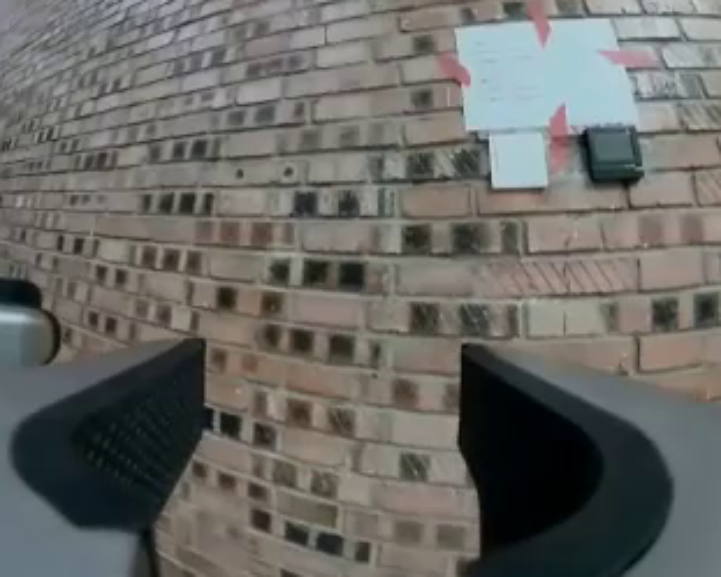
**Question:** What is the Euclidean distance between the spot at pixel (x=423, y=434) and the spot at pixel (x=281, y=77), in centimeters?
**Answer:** 70.9 centimeters or so.

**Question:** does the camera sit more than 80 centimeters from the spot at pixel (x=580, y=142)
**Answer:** No

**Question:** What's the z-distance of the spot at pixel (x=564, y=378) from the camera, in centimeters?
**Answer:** I'd estimate 7.5 centimeters.

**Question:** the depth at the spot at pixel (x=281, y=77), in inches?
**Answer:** The spot at pixel (x=281, y=77) sits about 24.3 inches away.

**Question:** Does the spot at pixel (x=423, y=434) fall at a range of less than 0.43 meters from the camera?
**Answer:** No

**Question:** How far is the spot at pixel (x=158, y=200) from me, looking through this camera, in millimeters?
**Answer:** Looks like 706 millimeters.

